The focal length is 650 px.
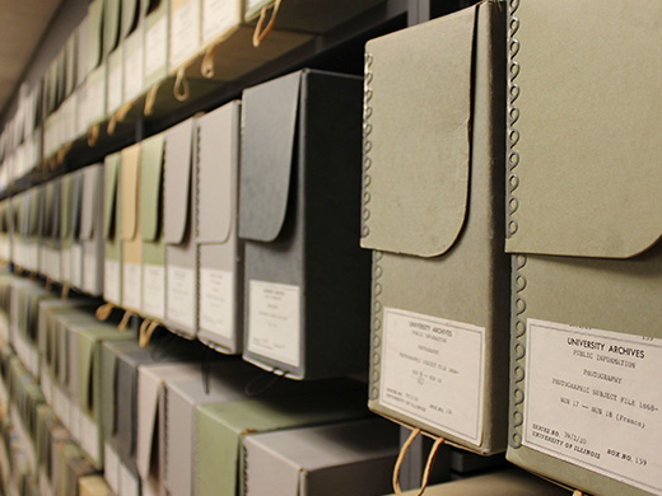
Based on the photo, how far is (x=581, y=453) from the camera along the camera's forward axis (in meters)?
0.42

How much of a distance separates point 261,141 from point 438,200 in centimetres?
35

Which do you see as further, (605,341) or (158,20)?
(158,20)

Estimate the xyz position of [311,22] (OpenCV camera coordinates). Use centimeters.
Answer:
(-3, -30, 87)

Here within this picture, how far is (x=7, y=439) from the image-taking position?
349 cm

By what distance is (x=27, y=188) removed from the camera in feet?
12.3

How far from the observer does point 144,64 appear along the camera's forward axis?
51.6 inches

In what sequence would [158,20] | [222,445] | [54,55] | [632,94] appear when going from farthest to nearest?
1. [54,55]
2. [158,20]
3. [222,445]
4. [632,94]

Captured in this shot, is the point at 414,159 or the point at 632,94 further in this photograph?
the point at 414,159

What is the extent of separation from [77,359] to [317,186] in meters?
1.28

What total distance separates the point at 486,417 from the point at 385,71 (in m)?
0.31

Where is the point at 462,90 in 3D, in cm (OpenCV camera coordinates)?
(10, -12, 51)

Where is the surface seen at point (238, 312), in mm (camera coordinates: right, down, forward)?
(-129, 90, 913)

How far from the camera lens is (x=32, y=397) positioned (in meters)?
2.58

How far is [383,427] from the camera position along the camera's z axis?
89 centimetres

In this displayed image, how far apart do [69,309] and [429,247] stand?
202 cm

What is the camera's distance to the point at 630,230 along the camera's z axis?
1.25ft

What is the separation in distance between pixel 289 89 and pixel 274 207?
141 mm

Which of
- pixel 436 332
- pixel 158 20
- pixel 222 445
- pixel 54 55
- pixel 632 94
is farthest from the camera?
pixel 54 55

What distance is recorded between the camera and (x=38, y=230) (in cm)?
265

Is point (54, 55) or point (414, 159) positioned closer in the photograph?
point (414, 159)

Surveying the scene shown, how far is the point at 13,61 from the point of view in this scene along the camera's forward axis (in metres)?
3.60

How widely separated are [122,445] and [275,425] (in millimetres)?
646
